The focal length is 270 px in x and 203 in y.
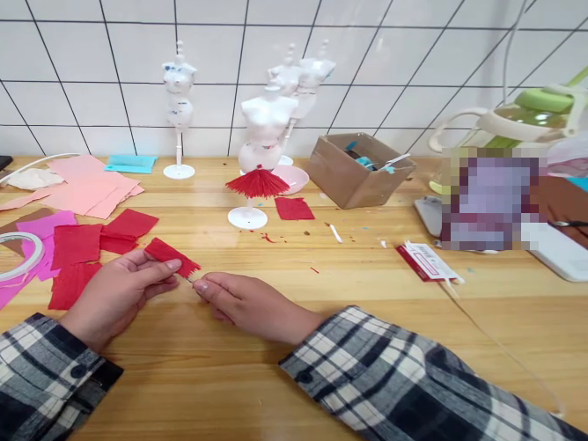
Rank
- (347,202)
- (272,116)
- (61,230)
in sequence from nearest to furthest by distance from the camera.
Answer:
(272,116) → (61,230) → (347,202)

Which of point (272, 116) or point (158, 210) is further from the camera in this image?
point (158, 210)

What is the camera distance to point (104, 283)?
217 mm

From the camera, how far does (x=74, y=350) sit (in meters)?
0.18

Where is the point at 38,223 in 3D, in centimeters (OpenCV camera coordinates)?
(-36.9, 0.6, 31.3)

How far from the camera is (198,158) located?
574mm

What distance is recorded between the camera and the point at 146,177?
472 mm

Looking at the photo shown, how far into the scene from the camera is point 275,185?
0.36m

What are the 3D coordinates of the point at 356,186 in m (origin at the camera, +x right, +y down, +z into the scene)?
(0.088, -0.071, 0.479)

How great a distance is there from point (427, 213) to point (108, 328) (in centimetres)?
51.9

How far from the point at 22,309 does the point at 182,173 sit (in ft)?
1.25

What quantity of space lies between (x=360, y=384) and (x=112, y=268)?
247mm

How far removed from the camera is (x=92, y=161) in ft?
1.51

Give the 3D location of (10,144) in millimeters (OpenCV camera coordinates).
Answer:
(-570, -213, 416)

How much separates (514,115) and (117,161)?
0.64m

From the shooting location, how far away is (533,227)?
1.582 feet

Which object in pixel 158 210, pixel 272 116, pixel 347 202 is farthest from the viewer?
pixel 347 202

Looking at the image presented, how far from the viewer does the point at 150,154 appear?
0.53 meters

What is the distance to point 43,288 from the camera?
0.26 m

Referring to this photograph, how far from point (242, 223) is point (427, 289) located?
0.26m

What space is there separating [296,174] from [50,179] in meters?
0.45

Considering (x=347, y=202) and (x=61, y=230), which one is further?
(x=347, y=202)

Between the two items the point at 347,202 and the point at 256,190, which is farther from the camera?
the point at 347,202
